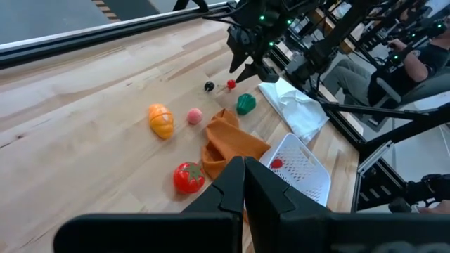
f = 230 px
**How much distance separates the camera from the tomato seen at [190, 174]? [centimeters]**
37.7

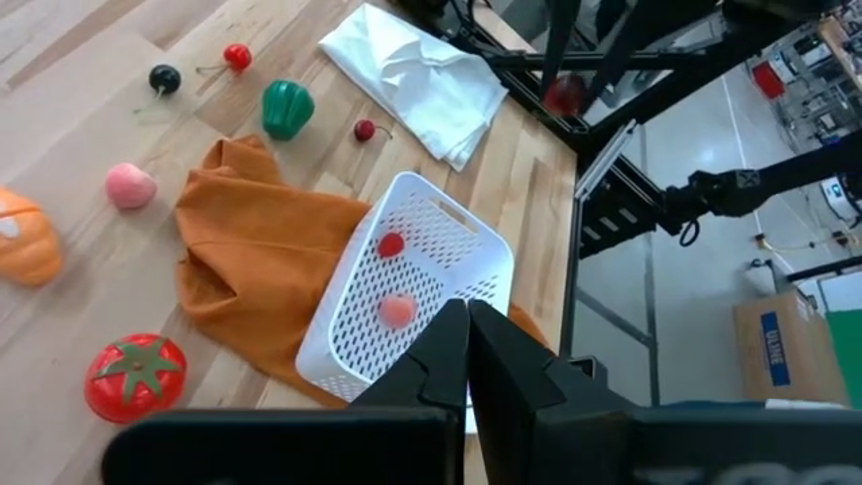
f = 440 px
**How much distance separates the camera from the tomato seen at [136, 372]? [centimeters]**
26.3

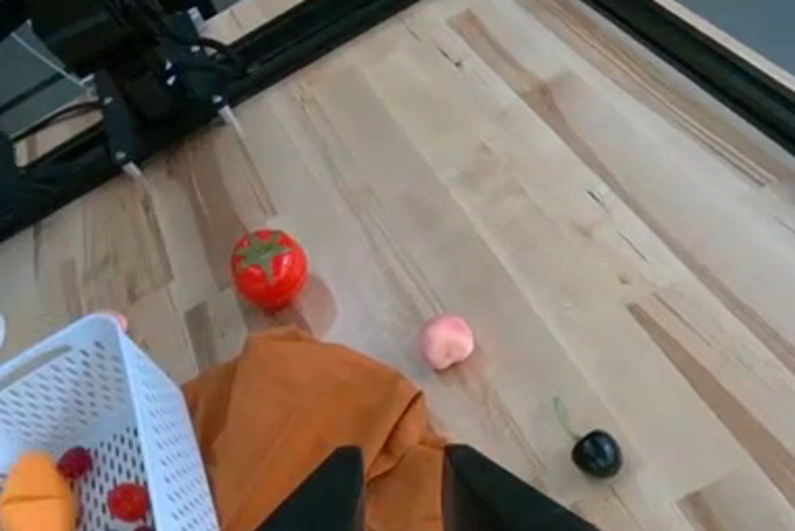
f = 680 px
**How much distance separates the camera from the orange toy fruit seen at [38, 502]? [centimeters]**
42.5

